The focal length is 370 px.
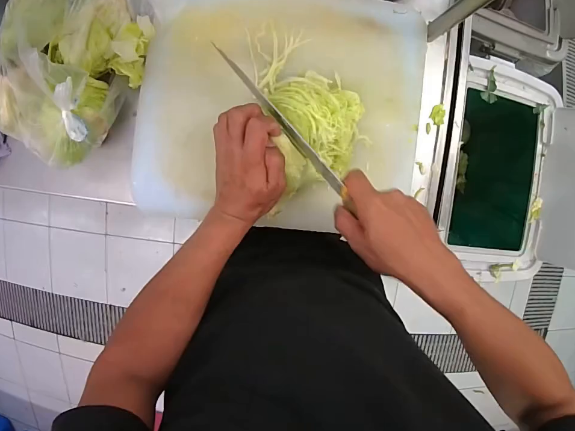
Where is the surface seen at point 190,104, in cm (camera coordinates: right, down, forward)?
(-13.4, -14.9, 47.8)

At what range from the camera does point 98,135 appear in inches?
17.88

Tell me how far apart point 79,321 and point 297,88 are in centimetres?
156.1

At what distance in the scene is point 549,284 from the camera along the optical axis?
150.1 cm

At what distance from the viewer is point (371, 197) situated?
1.198 feet

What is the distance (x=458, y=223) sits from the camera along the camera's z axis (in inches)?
37.36

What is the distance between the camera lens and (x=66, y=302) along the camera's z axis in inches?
57.06

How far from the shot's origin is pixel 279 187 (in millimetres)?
414

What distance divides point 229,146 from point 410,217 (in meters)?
0.207

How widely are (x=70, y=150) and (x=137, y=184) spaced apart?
0.363 ft

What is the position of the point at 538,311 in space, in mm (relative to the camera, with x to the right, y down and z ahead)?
(1278, 502, 1544)

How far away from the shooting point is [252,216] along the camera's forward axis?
0.430 m

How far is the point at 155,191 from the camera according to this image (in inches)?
19.59

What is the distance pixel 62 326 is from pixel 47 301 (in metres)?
0.133

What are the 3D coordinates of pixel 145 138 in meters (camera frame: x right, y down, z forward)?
(-0.199, -0.106, 0.485)

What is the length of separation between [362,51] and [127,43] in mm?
329

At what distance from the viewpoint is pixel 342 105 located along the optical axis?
0.471 metres

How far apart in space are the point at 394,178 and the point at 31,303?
1733 millimetres
